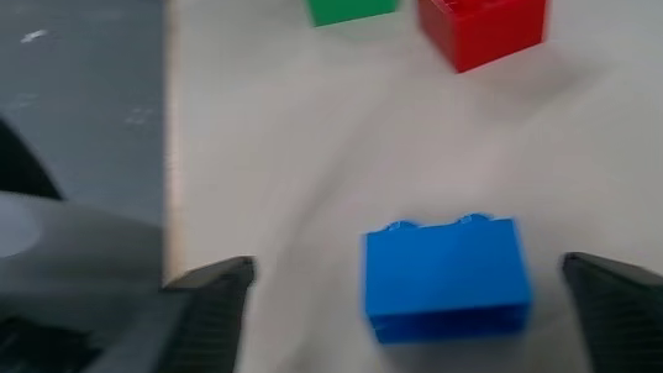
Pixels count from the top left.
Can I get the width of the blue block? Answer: ~3.1 cm
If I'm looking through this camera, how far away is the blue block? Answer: ~9.5 cm
